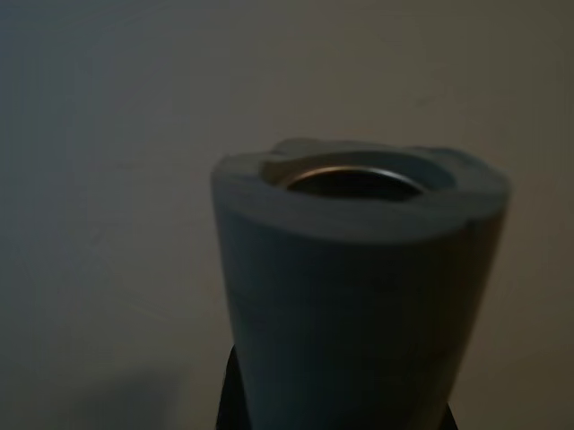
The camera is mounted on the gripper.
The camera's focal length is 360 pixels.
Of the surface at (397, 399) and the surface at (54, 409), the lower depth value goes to the surface at (397, 399).
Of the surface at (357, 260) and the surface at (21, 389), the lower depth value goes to the surface at (357, 260).
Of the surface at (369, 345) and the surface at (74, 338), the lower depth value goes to the surface at (369, 345).
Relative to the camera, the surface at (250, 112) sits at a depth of 18.4 cm.
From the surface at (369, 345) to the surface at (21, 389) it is 29.4 cm.
